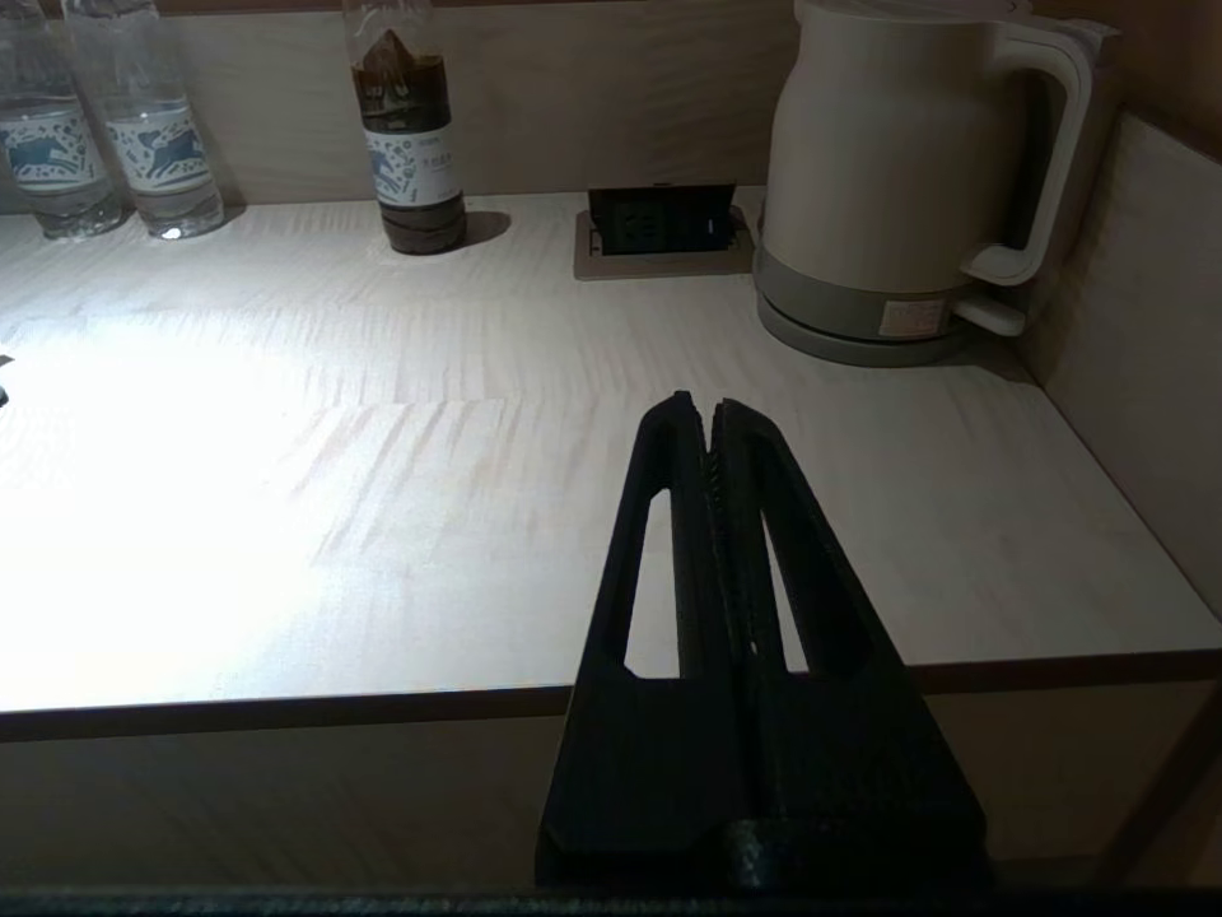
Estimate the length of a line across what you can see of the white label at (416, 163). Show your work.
True span: about 5.6 cm
Opposite edges: (375, 171), (451, 158)
Span in pixels = sqrt((451 - 375)^2 + (171 - 158)^2) = 77 px
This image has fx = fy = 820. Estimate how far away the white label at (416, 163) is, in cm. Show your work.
Distance from the camera = focal length * true span / span in pixels = 820 * 5.6 / 77 = 59.6 cm
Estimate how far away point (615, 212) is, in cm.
63.6
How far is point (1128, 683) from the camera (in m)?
0.344
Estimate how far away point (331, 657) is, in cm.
33.4
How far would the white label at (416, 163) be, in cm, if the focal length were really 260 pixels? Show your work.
Distance from the camera = focal length * true span / span in pixels = 260 * 5.6 / 77 = 18.9 cm
